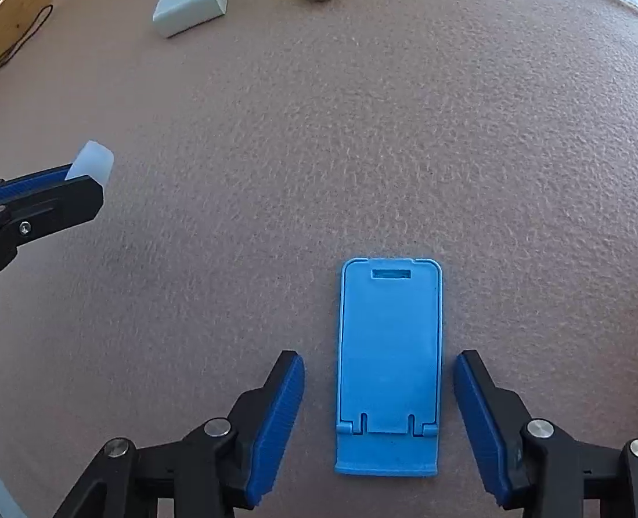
How far apart, point to point, are the surface at (147,192) and the surface at (241,241)?
Options: 0.13 metres | 0.06 metres | 0.03 metres | 0.02 metres
0.06 metres
For this image, determine the depth of the surface at (237,163).
Options: 0.16 metres | 0.11 metres
0.16 metres
What depth does the camera see the surface at (480,376) at?
Options: 0.09 metres | 0.19 metres
0.09 metres
